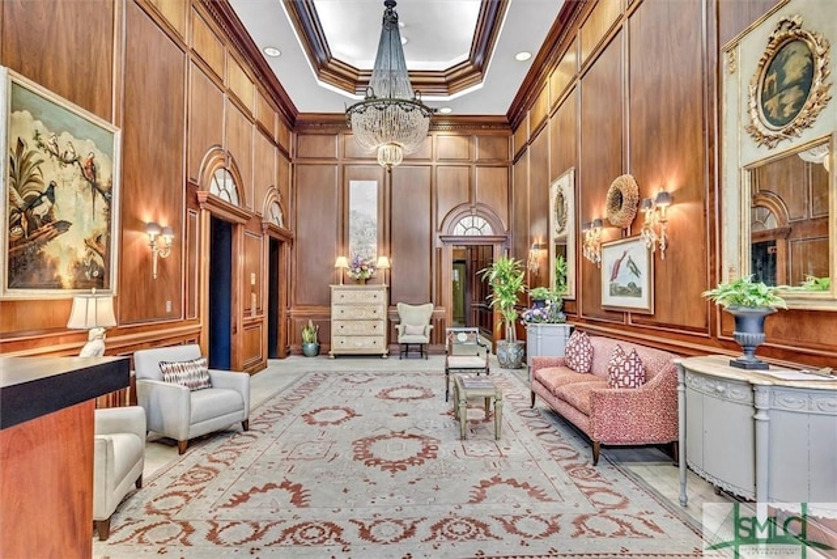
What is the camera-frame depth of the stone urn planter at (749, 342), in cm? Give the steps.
Edges: (749, 306), (749, 369)
Actual size across the view ≈ 36.2 cm
Size in pixels = 369 − 306 = 63 px
Focal length ≈ 430 px
Distance = focal length × actual size / size in pixels = 430 × 36.2 / 63 = 247.1 cm
